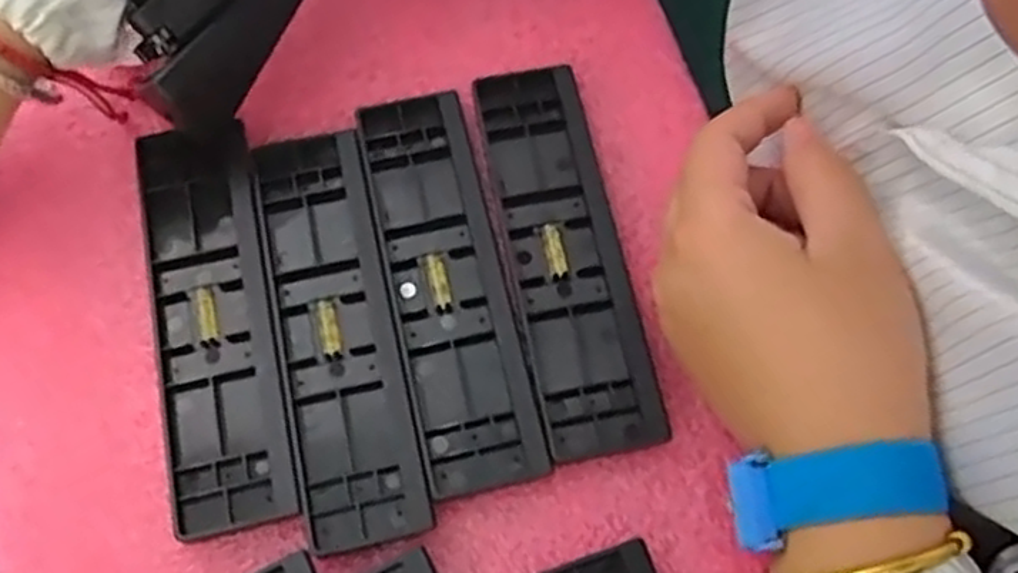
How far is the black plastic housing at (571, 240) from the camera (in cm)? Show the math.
Opposite edges: (525, 70), (613, 454)
Actual size ≈ 15.0 cm
Size in the image = √((613 − 525)² + (454 − 70)²) = 394 px
Focal length ≈ 930 px
Distance = focal length × actual size / size in the image = 930 × 15.0 / 394 = 35.4 cm
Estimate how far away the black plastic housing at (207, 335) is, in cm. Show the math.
Opposite edges: (188, 137), (231, 532)
Actual size ≈ 14.5 cm
Size in the image = √((231 − 188)² + (532 − 137)²) = 397 px
Distance = focal length × actual size / size in the image = 930 × 14.5 / 397 = 34.0 cm
